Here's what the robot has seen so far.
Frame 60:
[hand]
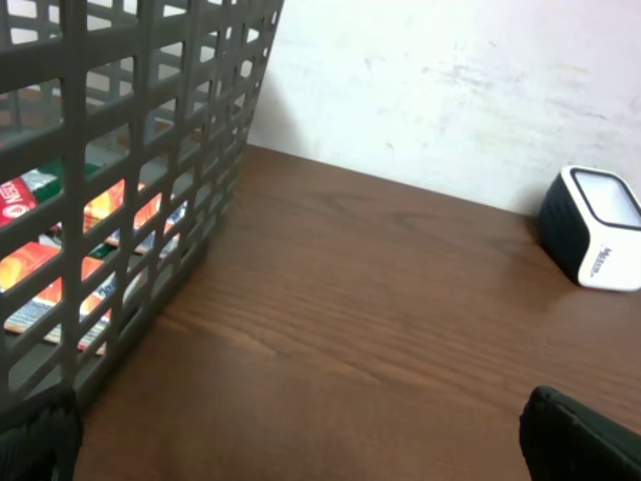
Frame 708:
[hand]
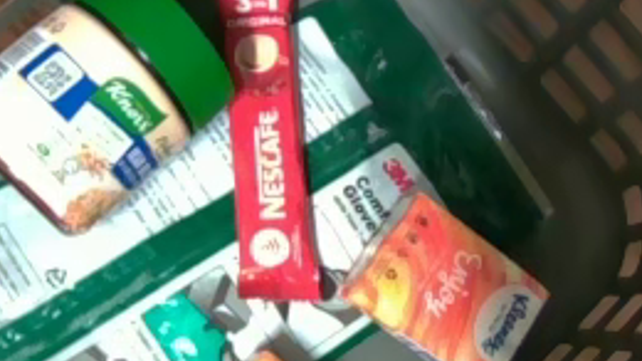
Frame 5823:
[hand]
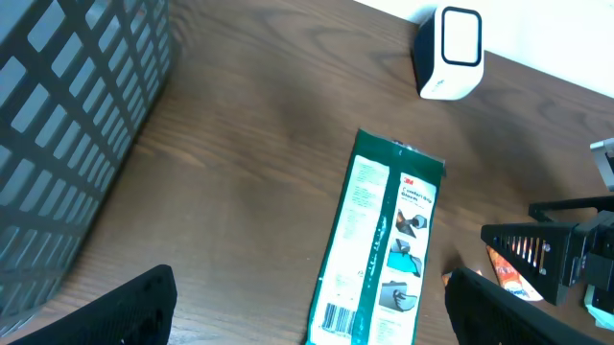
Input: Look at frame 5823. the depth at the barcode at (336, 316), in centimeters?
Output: 36.4
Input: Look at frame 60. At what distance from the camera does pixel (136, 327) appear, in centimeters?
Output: 28.4
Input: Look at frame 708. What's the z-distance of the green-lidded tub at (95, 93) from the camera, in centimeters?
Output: 28.7
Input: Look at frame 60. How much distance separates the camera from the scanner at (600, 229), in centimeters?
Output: 45.9
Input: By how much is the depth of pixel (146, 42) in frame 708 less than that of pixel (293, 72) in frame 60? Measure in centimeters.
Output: 24.5
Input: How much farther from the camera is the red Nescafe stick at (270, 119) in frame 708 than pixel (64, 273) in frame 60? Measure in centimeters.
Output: 18.7
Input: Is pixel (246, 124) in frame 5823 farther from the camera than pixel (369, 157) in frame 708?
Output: yes
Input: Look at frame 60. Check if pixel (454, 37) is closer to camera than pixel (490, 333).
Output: no
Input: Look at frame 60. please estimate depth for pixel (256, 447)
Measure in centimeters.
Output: 25.6
